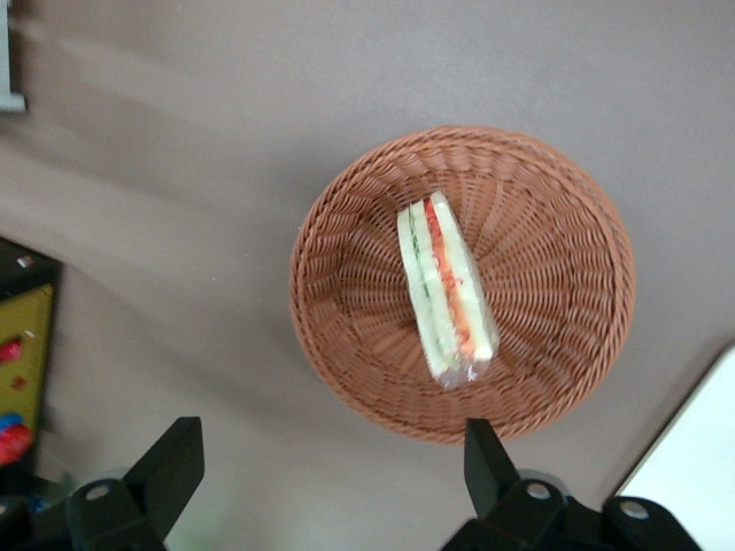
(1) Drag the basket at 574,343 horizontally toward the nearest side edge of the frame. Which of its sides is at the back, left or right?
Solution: Left
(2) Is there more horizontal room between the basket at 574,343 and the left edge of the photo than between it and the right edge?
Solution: Yes
